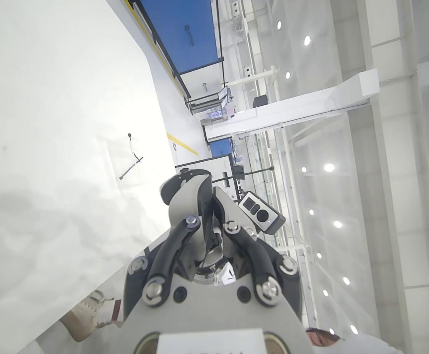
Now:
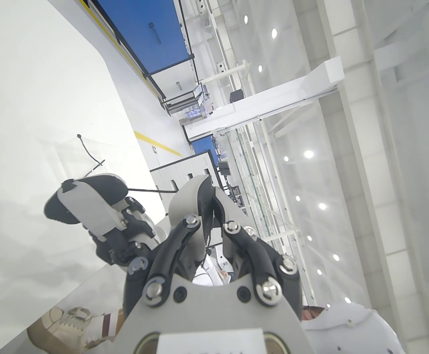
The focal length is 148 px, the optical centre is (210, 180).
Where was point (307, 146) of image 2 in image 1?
[328, 159]
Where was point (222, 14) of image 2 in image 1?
[255, 19]
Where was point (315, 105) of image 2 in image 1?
[343, 117]
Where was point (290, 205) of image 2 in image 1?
[302, 219]
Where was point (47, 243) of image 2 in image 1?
[96, 230]
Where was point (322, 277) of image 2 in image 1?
[328, 299]
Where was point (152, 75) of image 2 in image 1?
[181, 75]
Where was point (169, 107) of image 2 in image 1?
[193, 106]
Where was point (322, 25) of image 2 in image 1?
[361, 34]
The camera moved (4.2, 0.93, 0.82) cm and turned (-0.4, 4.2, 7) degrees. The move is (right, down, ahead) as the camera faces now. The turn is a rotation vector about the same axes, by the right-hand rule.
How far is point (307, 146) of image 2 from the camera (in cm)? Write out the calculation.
Same point in image 1: (328, 159)
Lens distortion: small
Without the rotation = (328, 159) rotated by (0.4, -4.2, -7) degrees = (308, 146)
Shift in x = 308 - 307 = 1 px, too small to triangulate
Depth by eye ≈ 340.8 cm
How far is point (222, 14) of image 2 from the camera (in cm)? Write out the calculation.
Same point in image 1: (255, 19)
Lens distortion: small
Without the rotation = (255, 19) rotated by (0.4, -4.2, -7) degrees = (224, 15)
Shift in x = 224 - 222 = 2 px, too small to triangulate
Depth by eye ≈ 368.6 cm
